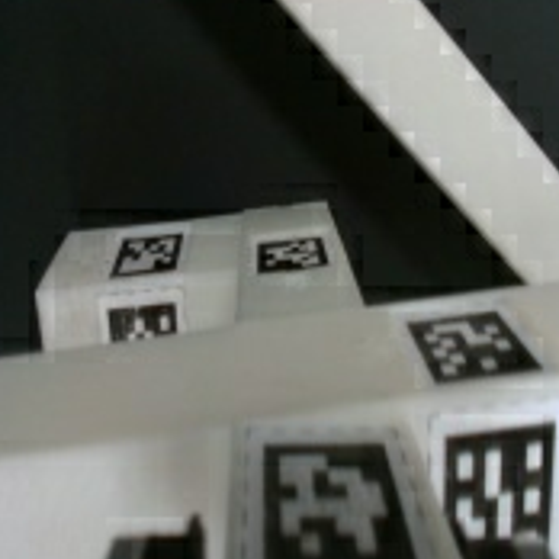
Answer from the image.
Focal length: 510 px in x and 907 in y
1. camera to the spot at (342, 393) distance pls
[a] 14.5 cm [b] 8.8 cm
[b] 8.8 cm
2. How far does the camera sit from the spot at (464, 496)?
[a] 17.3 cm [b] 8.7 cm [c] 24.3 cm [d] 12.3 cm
[b] 8.7 cm
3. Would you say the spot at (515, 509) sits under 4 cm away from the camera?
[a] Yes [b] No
[b] No
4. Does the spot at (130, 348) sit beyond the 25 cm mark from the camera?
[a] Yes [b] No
[b] No
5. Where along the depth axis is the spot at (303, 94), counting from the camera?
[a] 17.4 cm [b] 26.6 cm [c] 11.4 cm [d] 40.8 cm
[a] 17.4 cm
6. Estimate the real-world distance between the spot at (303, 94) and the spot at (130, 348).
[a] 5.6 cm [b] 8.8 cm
[b] 8.8 cm
